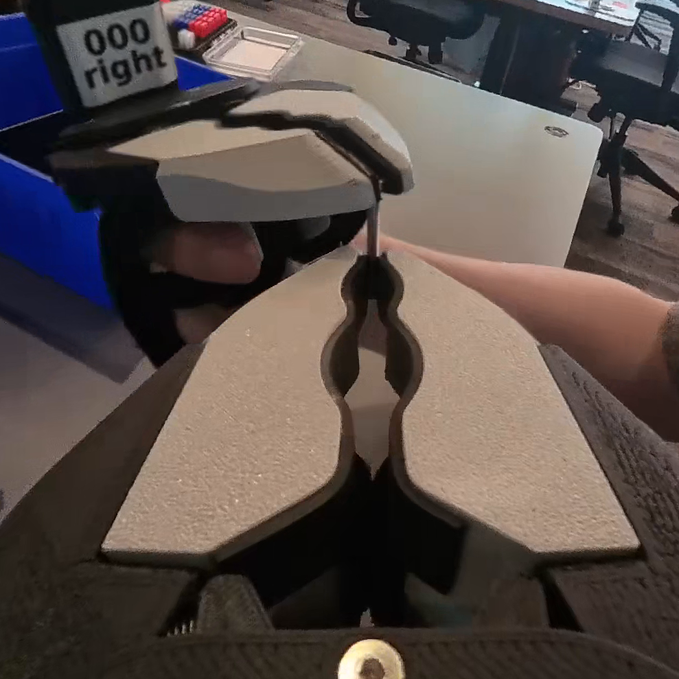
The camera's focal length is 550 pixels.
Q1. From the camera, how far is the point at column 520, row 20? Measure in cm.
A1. 171.2

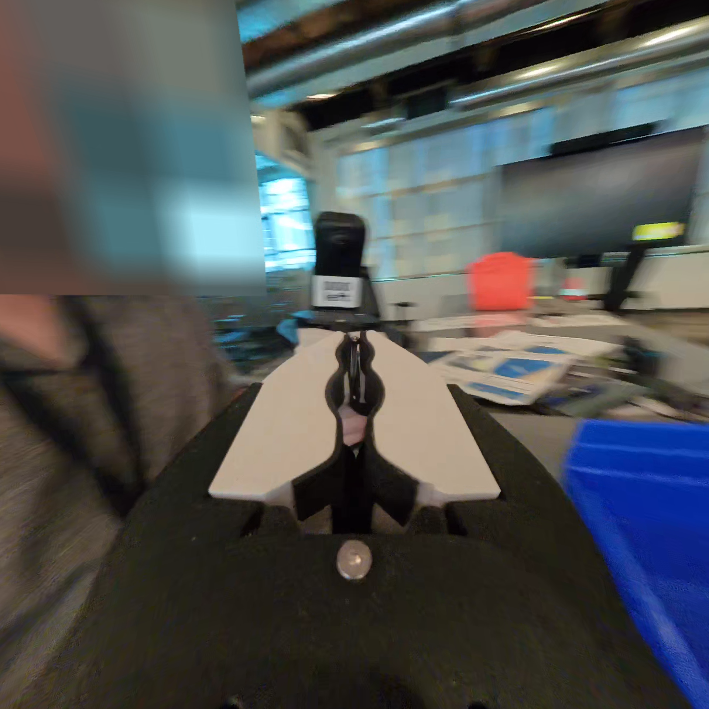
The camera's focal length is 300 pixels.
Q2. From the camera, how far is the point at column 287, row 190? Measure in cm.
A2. 484.1

